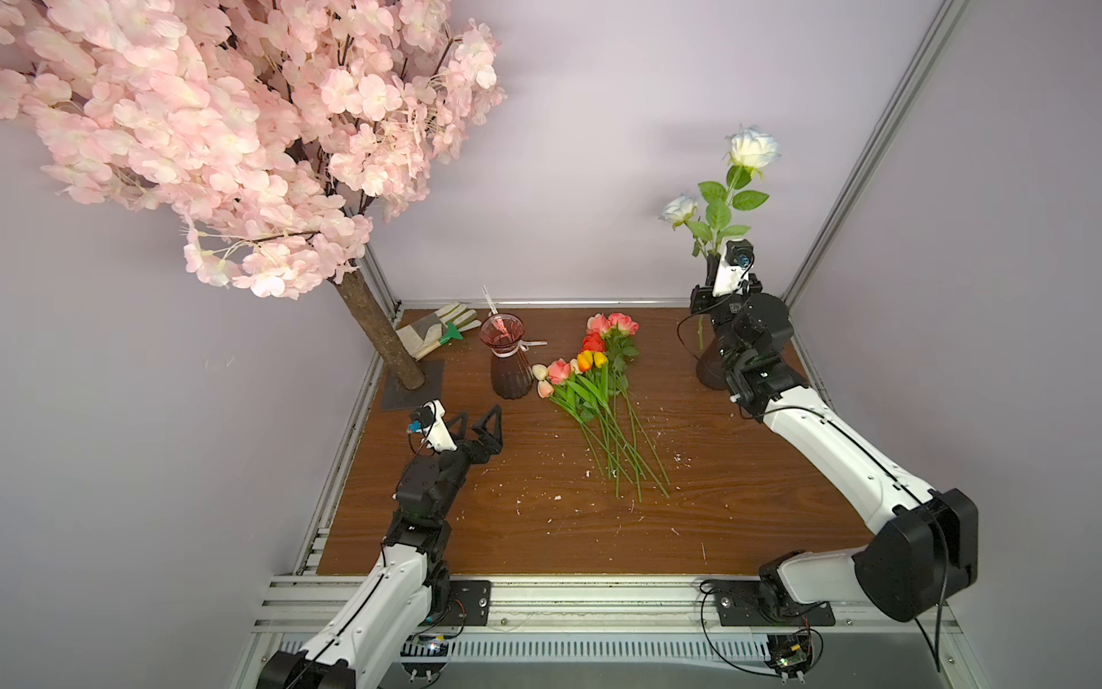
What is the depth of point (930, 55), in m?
0.747
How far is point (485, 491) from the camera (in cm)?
88.7
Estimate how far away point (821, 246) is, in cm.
106.7
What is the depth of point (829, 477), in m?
0.494
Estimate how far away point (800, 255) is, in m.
1.140
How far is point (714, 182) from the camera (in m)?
0.683
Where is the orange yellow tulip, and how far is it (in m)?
(588, 360), 1.051 m
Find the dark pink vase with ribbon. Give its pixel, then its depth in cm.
(512, 376), 96.5 cm
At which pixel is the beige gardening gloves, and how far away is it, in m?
(414, 336), 1.168 m
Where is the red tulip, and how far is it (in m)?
(595, 341), 1.082 m
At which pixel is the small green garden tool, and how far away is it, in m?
(452, 332), 1.128 m
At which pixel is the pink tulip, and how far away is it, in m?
(559, 370), 1.030 m
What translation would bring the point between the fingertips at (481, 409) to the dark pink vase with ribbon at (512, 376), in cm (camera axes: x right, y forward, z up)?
3.9, 15.5, 5.1
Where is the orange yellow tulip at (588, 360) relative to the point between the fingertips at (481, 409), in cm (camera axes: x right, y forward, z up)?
22.1, 24.2, 8.3
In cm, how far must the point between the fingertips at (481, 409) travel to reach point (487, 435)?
10.0
